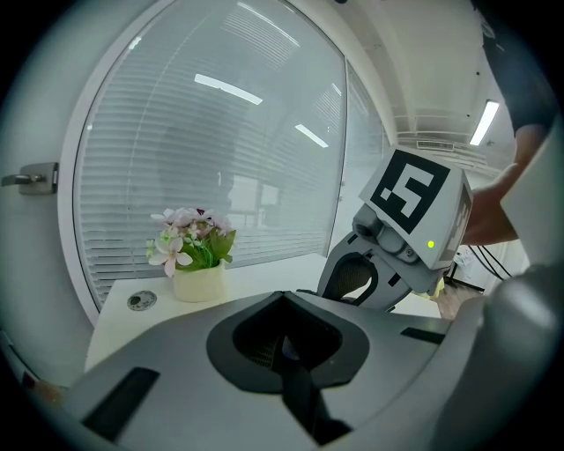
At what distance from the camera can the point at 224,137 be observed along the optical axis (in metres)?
0.326

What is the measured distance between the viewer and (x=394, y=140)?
1.742 m

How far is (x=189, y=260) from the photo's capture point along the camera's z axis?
0.593 feet

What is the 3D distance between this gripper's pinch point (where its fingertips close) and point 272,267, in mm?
382

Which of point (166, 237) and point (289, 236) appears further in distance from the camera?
point (289, 236)

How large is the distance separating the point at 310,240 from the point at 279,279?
0.333 meters

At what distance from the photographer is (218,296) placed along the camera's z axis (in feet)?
0.864

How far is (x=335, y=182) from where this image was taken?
0.714 meters

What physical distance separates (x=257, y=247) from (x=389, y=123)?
8.937 ft

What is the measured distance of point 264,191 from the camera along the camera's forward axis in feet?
1.487

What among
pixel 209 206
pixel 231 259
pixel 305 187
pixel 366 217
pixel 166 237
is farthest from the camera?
pixel 305 187

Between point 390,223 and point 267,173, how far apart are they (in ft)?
1.380

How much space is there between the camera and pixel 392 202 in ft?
0.302

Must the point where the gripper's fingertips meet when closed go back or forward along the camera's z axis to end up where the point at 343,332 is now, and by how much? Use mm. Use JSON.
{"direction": "back", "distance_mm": 63}

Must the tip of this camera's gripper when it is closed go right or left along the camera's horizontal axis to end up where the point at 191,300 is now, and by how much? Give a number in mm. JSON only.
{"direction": "left", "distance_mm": 199}

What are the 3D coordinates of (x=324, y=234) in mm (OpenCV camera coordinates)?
(249, 50, 754)

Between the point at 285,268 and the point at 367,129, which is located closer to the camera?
the point at 285,268

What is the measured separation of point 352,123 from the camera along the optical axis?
736mm

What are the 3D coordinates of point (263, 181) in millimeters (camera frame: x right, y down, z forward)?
(-62, -156, 441)

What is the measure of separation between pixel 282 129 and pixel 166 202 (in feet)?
1.481

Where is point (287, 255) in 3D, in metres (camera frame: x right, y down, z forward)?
(0.025, 0.130, 0.590)

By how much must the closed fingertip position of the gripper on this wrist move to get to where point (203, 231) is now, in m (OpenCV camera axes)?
(-0.172, -0.043, 0.143)

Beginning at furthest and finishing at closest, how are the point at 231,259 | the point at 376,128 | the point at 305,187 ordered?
the point at 376,128 → the point at 305,187 → the point at 231,259

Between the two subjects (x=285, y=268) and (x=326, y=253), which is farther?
(x=326, y=253)

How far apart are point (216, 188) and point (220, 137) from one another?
5.82 inches

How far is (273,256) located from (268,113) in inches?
21.50

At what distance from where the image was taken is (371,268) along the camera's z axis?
0.119 metres
